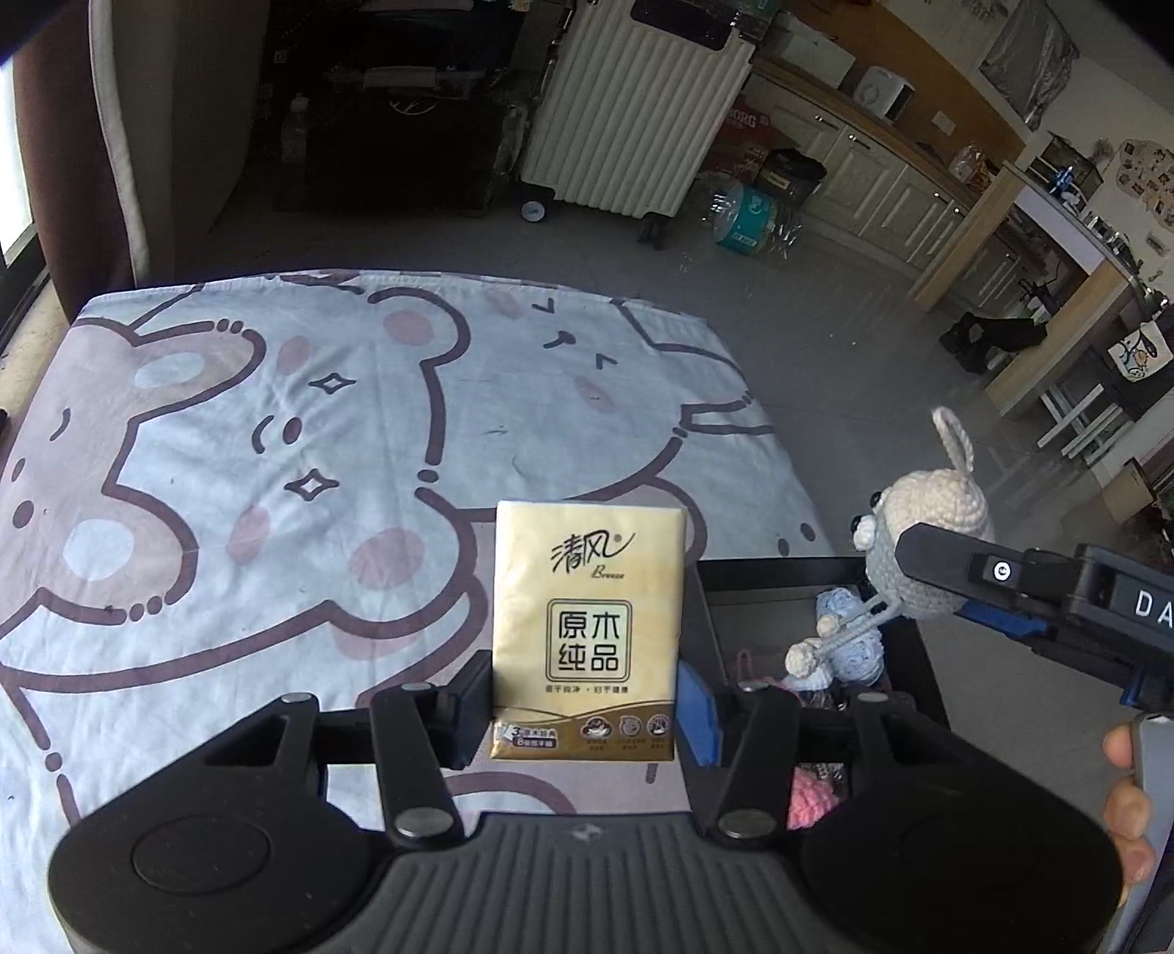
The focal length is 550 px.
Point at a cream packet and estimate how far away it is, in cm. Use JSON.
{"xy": [588, 581], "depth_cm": 14.1}
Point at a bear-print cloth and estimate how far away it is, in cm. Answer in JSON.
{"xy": [254, 485], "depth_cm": 31.5}
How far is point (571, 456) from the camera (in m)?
0.416
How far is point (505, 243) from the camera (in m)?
0.883
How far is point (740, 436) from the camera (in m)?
0.503
